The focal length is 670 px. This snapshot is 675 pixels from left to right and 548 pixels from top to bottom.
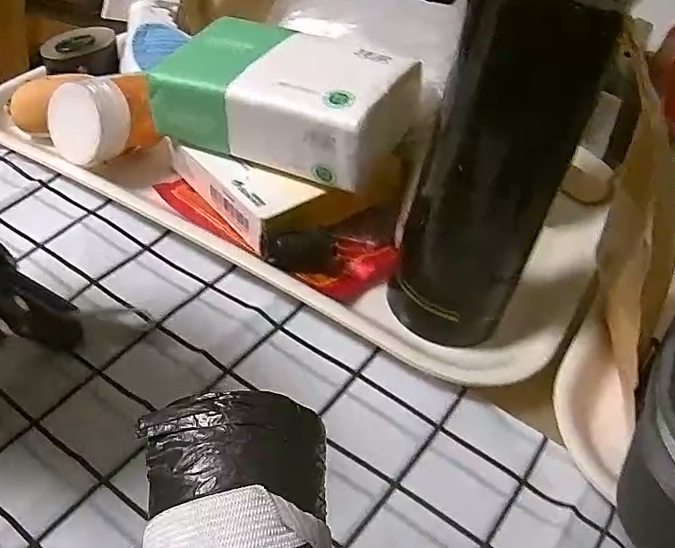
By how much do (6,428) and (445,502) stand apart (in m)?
0.199

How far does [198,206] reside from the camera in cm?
40.0

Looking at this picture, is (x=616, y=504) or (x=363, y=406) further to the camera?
(x=363, y=406)

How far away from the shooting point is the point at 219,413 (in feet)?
0.447

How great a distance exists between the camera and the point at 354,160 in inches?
13.63

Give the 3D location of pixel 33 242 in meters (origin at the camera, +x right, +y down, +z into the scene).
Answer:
(-0.174, -0.023, 0.364)

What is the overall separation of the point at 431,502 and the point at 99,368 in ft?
0.546

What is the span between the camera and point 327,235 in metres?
0.371

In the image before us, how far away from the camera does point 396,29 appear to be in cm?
44.1

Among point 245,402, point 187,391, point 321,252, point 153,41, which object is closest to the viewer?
point 245,402

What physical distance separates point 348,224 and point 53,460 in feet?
0.677

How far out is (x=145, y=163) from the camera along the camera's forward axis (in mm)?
426

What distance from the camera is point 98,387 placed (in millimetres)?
295

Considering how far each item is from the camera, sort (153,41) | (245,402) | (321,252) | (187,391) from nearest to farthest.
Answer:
1. (245,402)
2. (187,391)
3. (321,252)
4. (153,41)

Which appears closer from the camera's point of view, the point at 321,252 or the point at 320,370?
the point at 320,370

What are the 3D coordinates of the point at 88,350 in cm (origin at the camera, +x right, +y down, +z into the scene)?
(-12.1, 3.5, 31.0)

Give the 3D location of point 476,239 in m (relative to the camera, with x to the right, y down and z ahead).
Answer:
(0.065, -0.017, 0.312)

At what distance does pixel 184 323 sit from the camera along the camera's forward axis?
0.333 m

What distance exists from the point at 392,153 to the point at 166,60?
142mm

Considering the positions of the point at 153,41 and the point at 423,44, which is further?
the point at 153,41

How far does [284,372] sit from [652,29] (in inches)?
25.68

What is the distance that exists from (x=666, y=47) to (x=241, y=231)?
0.556 m

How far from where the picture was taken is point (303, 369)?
32.3 cm
